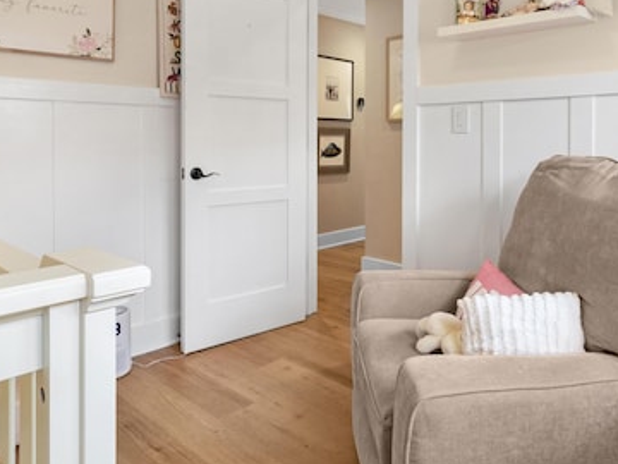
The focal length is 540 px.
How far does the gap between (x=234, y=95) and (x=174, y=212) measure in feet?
2.25

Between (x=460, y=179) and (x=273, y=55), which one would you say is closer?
(x=460, y=179)

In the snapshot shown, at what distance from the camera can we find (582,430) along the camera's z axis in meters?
1.10

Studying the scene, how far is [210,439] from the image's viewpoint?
2.02 m

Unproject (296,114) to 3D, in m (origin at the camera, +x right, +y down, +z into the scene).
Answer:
(-0.07, -0.68, 3.08)

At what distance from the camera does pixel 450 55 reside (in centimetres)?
240

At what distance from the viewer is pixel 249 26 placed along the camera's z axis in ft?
9.22

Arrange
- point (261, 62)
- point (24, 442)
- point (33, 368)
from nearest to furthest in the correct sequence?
1. point (33, 368)
2. point (24, 442)
3. point (261, 62)

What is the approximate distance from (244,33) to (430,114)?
42.2 inches

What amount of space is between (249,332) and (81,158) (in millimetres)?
1230

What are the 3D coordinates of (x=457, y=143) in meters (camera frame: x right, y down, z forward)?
(0.67, -0.40, 2.39)

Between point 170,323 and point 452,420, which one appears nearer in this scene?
point 452,420

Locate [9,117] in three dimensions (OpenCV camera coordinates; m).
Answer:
(-1.25, -0.48, 2.31)

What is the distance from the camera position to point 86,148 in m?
2.54

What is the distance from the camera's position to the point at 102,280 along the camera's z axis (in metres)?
0.71

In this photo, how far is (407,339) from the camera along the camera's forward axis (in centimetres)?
159

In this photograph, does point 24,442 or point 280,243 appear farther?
point 280,243

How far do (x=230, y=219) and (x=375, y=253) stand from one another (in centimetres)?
155

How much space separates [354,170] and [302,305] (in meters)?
2.69

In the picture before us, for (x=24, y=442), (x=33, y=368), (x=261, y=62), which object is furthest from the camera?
(x=261, y=62)

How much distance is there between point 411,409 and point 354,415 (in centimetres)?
73

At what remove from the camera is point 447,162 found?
8.00ft

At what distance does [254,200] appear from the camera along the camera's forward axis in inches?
116
